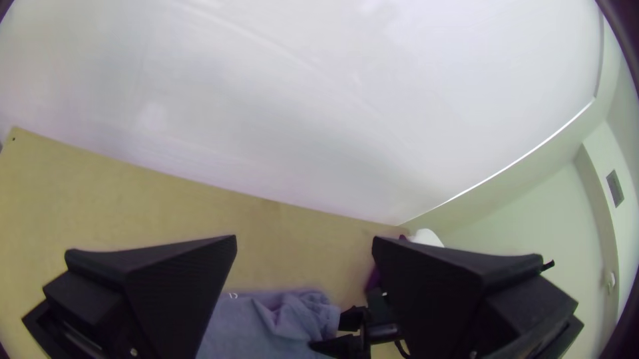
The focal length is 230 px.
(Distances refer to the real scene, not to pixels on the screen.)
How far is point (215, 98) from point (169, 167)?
9.84 inches

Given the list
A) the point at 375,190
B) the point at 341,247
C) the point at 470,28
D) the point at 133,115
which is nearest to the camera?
the point at 470,28

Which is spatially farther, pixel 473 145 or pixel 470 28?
pixel 473 145

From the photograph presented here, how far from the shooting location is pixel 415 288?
0.070m

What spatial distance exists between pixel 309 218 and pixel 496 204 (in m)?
1.541

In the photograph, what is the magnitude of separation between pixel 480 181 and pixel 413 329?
3.656 feet

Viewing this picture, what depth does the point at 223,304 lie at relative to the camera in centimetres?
30.2

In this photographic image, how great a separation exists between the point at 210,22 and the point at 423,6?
0.328m

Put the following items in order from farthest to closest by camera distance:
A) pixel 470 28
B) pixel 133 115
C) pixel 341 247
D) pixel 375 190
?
1. pixel 375 190
2. pixel 341 247
3. pixel 133 115
4. pixel 470 28

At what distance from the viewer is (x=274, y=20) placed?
0.877 ft

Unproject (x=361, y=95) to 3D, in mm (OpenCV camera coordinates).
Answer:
(112, -171, 412)

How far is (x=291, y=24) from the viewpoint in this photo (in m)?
0.278

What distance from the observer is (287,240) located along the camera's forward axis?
45.0 centimetres

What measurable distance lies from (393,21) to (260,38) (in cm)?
21.2

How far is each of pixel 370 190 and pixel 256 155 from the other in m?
0.416

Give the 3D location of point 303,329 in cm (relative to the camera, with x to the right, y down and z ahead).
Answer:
(0.1, 24.4, 32.9)

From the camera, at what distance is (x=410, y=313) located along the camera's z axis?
7.0cm

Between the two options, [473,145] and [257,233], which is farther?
[473,145]

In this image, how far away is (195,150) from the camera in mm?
474

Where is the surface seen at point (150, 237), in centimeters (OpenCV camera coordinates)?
(-22.9, 8.1, 28.4)

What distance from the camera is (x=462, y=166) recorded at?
2.318 feet

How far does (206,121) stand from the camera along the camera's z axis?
0.412m

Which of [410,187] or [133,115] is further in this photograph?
[410,187]
